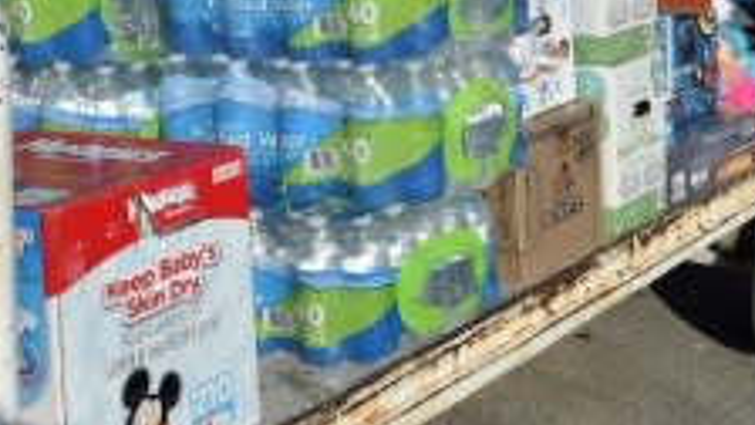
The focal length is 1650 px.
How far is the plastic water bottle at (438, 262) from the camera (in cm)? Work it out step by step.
Edges: (444, 201), (444, 334)
True span ≈ 29.6 cm
Apparent span = 334 - 201 = 133 px
Depth = focal length × true span / apparent span = 1650 × 29.6 / 133 = 367.2 cm
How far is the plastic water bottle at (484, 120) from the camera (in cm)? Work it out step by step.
Edges: (475, 51), (486, 187)
True span ≈ 31.2 cm
Apparent span = √((486 - 475)² + (187 - 51)²) = 136 px
Depth = focal length × true span / apparent span = 1650 × 31.2 / 136 = 378.5 cm
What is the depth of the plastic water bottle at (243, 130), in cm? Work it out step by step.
Edges: (252, 61), (254, 203)
True span ≈ 31.3 cm
Apparent span = √((254 - 252)² + (203 - 61)²) = 142 px
Depth = focal length × true span / apparent span = 1650 × 31.3 / 142 = 363.7 cm
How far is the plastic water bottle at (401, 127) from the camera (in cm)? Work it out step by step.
Edges: (390, 64), (398, 204)
True span ≈ 30.5 cm
Apparent span = √((398 - 390)² + (204 - 64)²) = 140 px
Depth = focal length × true span / apparent span = 1650 × 30.5 / 140 = 359.5 cm
